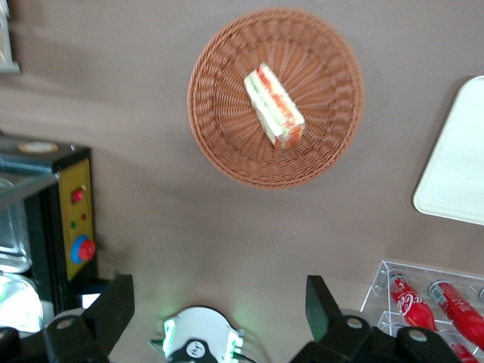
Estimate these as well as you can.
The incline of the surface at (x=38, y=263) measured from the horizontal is 11 deg.
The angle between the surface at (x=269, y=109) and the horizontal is 50 deg.
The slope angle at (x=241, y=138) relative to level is 3 deg.
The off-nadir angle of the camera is 20 deg.
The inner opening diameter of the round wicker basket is 11 inches.
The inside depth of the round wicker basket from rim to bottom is 2 inches.
